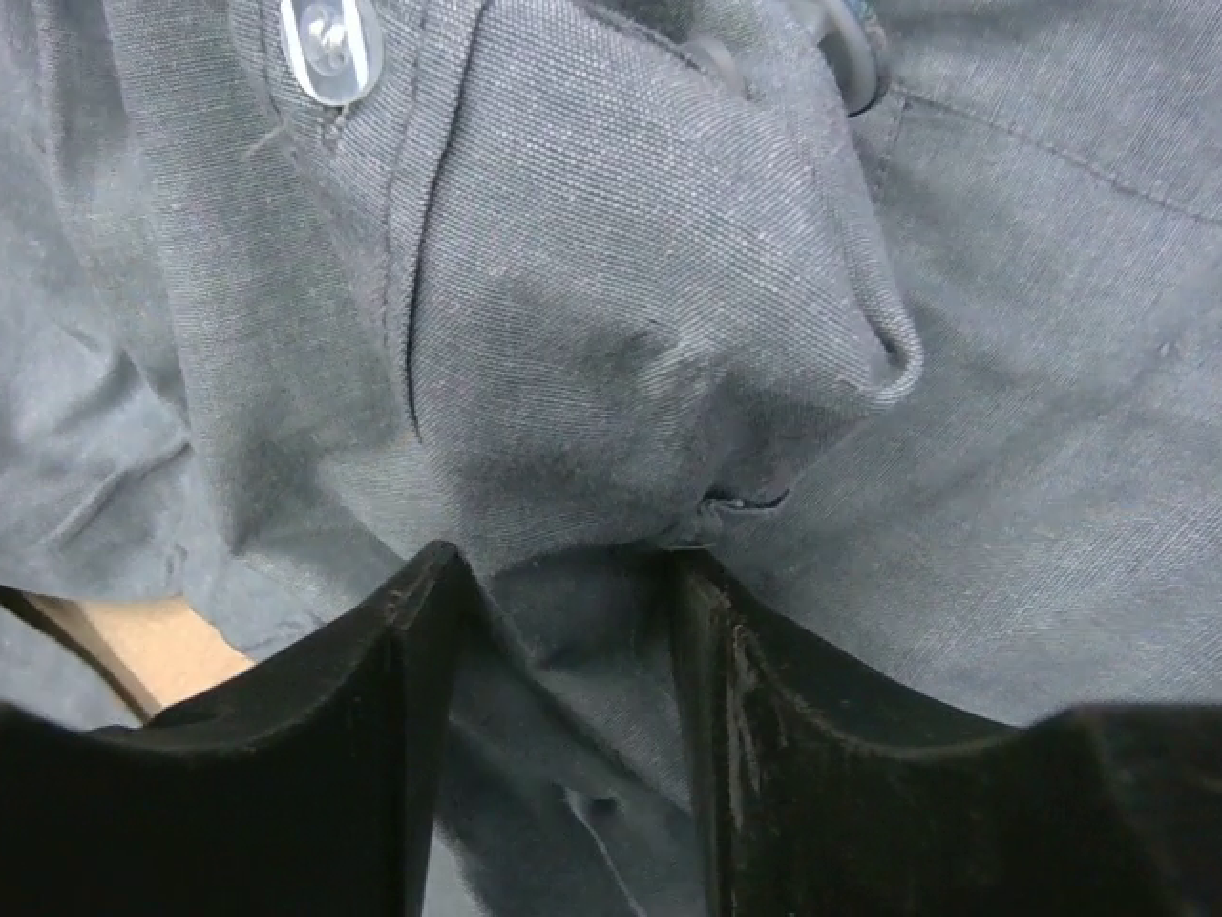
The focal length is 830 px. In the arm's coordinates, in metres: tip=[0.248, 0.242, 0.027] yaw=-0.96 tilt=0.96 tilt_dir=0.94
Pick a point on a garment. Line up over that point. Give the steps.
Garment: at (569, 310)
Spot straight below the gripper: (562, 556)
Offset right in the picture: about 0.027 m
Offset up in the picture: about 0.033 m
Picture right, in the arm's axes = (cos(yaw), sin(yaw)) = (cos(-0.96), sin(-0.96)) = (0.574, -0.819)
Picture up, in the arm's axes = (-sin(yaw), cos(yaw)) = (0.819, 0.574)
Move = offset right * picture right + offset up * picture up = 0.027 * (0.574, -0.819) + 0.033 * (0.819, 0.574) = (0.043, -0.003) m
Goal = tip + move = (0.248, 0.242) + (0.043, -0.003) = (0.291, 0.239) m
Distance to move = sqrt(0.043^2 + (-0.003)^2) = 0.043 m
Lined up to begin with (within 0.02 m)? 0.043 >= 0.02, so no
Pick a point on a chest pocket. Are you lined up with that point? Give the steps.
Chest pocket: at (1194, 100)
Spot straight below the gripper: (562, 556)
Offset right in the picture: about 0.095 m
Offset up in the picture: about 0.068 m
Picture right, in the arm's axes = (cos(yaw), sin(yaw)) = (cos(-0.96), sin(-0.96)) = (0.574, -0.819)
Picture up, in the arm's axes = (-sin(yaw), cos(yaw)) = (0.819, 0.574)
Move = offset right * picture right + offset up * picture up = 0.095 * (0.574, -0.819) + 0.068 * (0.819, 0.574) = (0.110, -0.039) m
Goal = tip + move = (0.248, 0.242) + (0.110, -0.039) = (0.358, 0.203) m
Distance to move = sqrt(0.110^2 + (-0.039)^2) = 0.117 m
Lined up (within 0.02 m)? 0.117 >= 0.02, so no
